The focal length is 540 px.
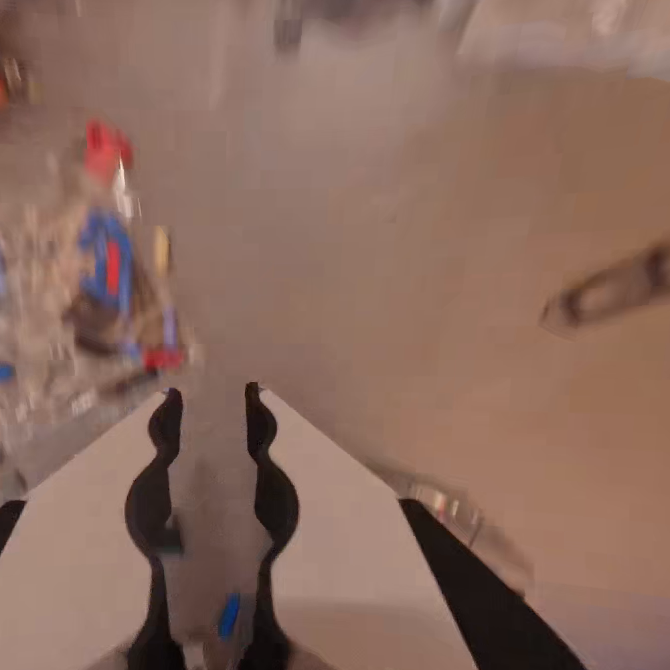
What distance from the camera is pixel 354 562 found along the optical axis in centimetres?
7.9

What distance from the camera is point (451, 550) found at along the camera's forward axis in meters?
0.085

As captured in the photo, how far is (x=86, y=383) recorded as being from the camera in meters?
0.185

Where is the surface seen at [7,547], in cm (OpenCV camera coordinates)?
(-5.0, 3.2, 6.9)

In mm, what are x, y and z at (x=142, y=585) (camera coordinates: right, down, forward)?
(-27, 35, 67)

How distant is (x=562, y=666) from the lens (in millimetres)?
68

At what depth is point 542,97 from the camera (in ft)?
0.639

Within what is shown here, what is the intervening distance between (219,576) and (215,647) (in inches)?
1.13

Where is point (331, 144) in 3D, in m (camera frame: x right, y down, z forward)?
(-0.004, -0.058, 0.193)

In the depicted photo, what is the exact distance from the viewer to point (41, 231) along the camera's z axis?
0.611 feet

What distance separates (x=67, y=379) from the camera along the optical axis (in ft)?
0.607

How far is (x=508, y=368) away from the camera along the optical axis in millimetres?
191

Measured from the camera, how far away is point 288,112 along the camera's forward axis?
0.193 meters
